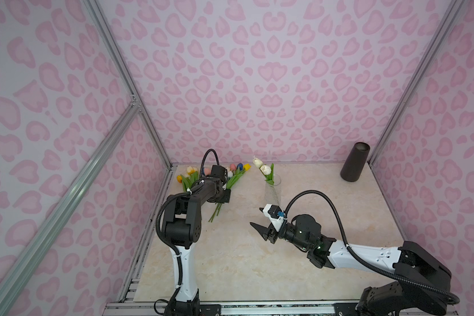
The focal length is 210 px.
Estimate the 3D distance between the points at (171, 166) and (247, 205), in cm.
53.8
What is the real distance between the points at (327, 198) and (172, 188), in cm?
83.0
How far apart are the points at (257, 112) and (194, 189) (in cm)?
53.8
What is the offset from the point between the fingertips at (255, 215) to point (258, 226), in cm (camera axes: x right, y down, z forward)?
1.0, 2.7, -5.1
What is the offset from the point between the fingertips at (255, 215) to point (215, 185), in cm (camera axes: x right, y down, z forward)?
-14.5, -10.6, 2.9
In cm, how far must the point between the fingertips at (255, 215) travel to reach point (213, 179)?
20.4
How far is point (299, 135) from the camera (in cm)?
112.4
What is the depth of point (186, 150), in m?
1.189
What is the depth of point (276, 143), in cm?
116.2
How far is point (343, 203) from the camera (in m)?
1.062
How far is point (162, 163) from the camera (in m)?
1.215
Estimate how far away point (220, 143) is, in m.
1.155
